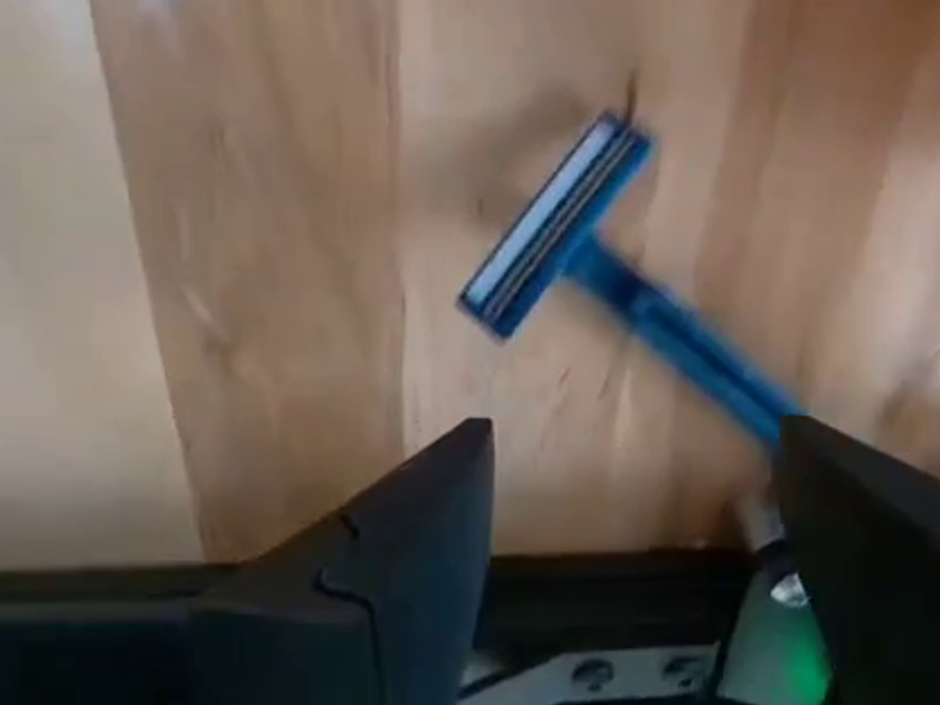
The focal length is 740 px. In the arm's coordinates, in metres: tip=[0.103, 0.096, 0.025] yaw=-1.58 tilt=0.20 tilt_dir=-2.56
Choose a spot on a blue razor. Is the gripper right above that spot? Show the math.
Blue razor: at (608, 294)
Spot straight below the gripper: (613, 323)
Error right in the picture ≈ -0.001 m
Error up in the picture ≈ 0.006 m
Picture right, in the arm's axes = (cos(yaw), sin(yaw)) = (cos(-1.58), sin(-1.58)) = (-0.009, -1.000)
Picture up, in the arm's axes = (-sin(yaw), cos(yaw)) = (1.000, -0.009)
Move = error right × picture right + error up × picture up = -0.001 × (-0.009, -1.000) + 0.006 × (1.000, -0.009) = (0.006, 0.001) m
New position = tip + move = (0.103, 0.096) + (0.006, 0.001) = (0.109, 0.097) m
Length of the move = √(0.006² + 0.001²) = 0.006 m
Lined up (within 0.02 m)? 0.006 < 0.02, so yes
